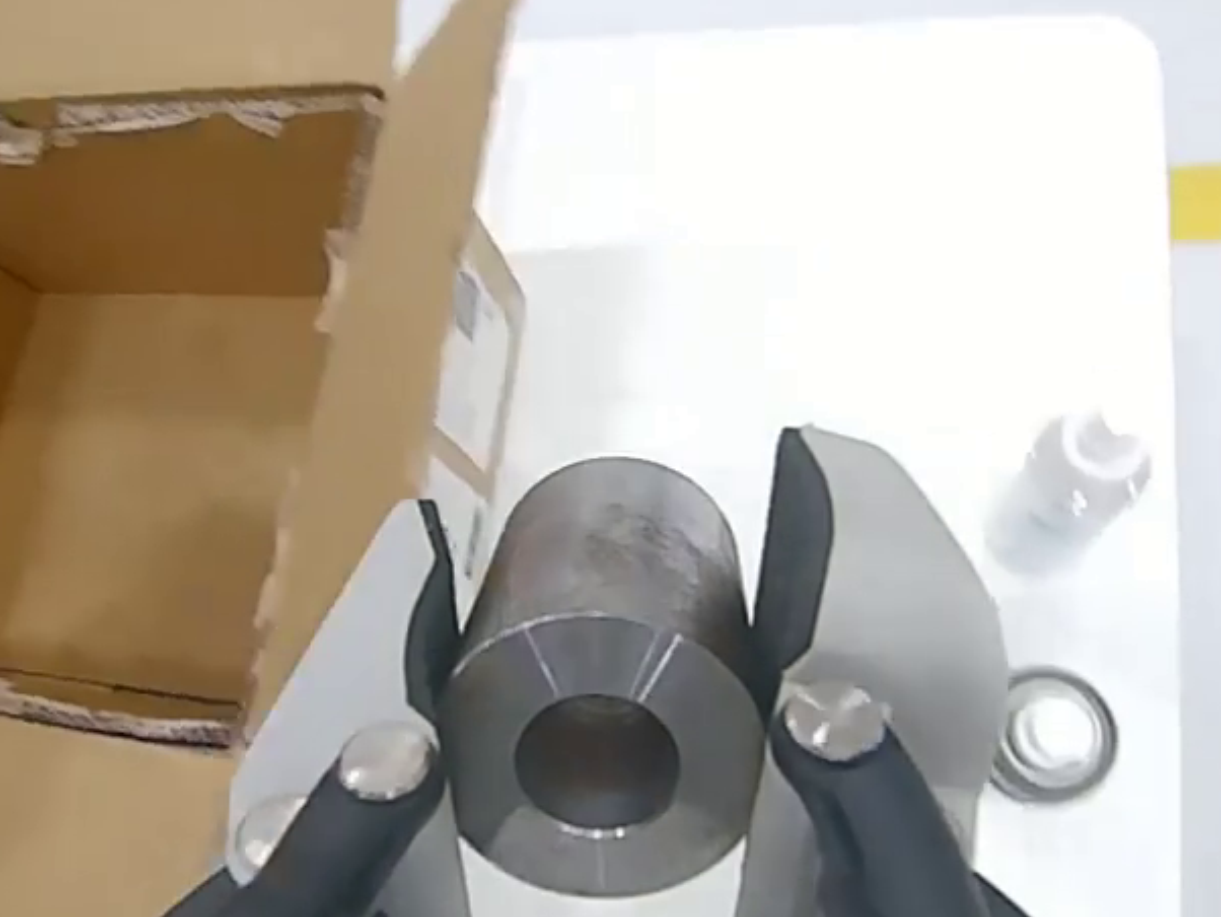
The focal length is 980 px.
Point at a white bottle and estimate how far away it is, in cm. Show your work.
Location: (1071, 485)
Edge pixels: (1019, 469), (1109, 525)
Span in pixels = sqrt((1109 - 1019)**2 + (525 - 469)**2) = 106 px
Real span ~ 3.5 cm
Distance = focal length * real span / span in pixels = 980 * 3.5 / 106 = 32.4 cm
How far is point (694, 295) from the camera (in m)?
0.472
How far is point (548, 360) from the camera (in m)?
0.479
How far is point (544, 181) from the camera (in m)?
0.509
